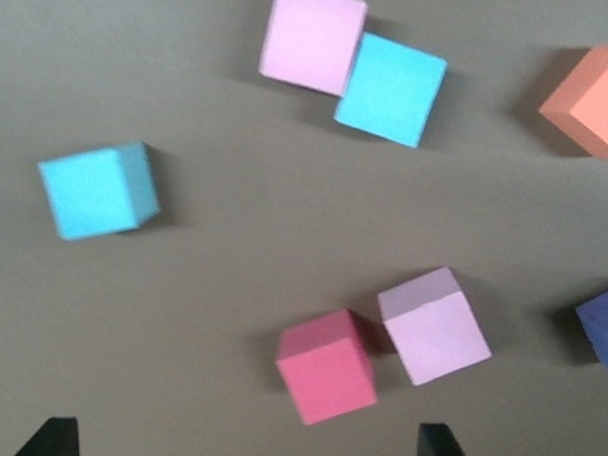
**Based on this photo, what's the distance between the spot at pixel (359, 79) and the spot at pixel (283, 146), in centimetres? Roughly is fine. Answer in a sentence.**
The distance is about 10cm.

**what is distance of the spot at pixel (411, 318) to the camera
Report lengths in centimetres. Roughly is fine. Tell me briefly.**
Close to 43cm.

**Tell me the distance from the camera to the spot at pixel (153, 103). Report lengths in centimetres. Roughly is fine. Tell me briefly.**
Depth: 46cm.

**How far off is the spot at pixel (515, 51) from whoever took this picture, in centimetres? Roughly is fine. Answer in a sentence.**
It's 44cm away.

**What distance is the spot at pixel (311, 63) from the camera at, in centimetres? Roughly is fine. Answer in a sentence.**
I'd estimate 39cm.

